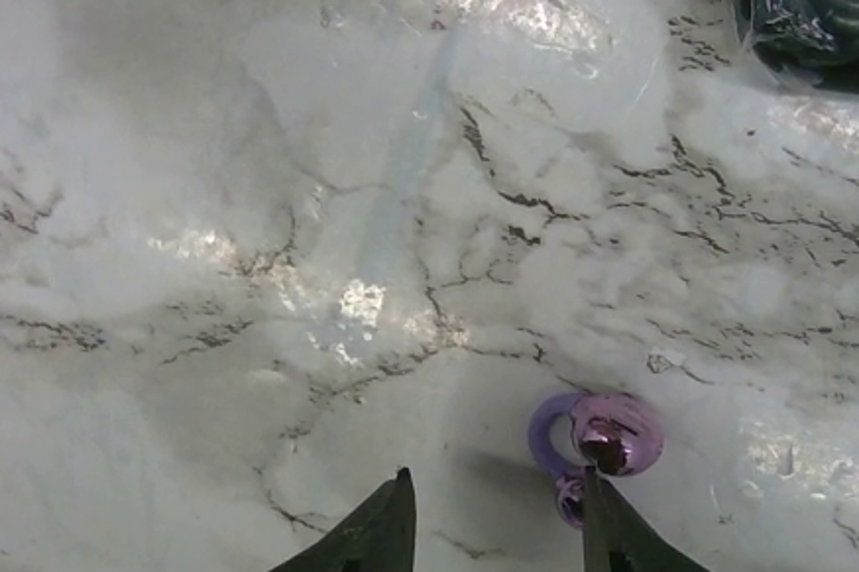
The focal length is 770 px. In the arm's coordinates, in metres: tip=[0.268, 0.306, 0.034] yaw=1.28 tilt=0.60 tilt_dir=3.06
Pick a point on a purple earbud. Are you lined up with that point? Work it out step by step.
Purple earbud: pixel (616, 435)
Where the gripper would land if it went straight down: (512, 465)
Offset right in the image ≈ 0.022 m
Offset up in the image ≈ 0.010 m
Image right, in the arm's axes = (cos(yaw), sin(yaw)) = (cos(1.28), sin(1.28)) = (0.287, 0.958)
Image up, in the arm's axes = (-sin(yaw), cos(yaw)) = (-0.958, 0.287)
Move = offset right · image right + offset up · image up = 0.022 · (0.287, 0.958) + 0.010 · (-0.958, 0.287) = (-0.003, 0.024) m
Target = tip + move = (0.268, 0.306) + (-0.003, 0.024) = (0.265, 0.330) m
Distance to move = √((-0.003)² + 0.024²) = 0.024 m
Lined up (within 0.02 m)? 0.024 ≥ 0.02, so no
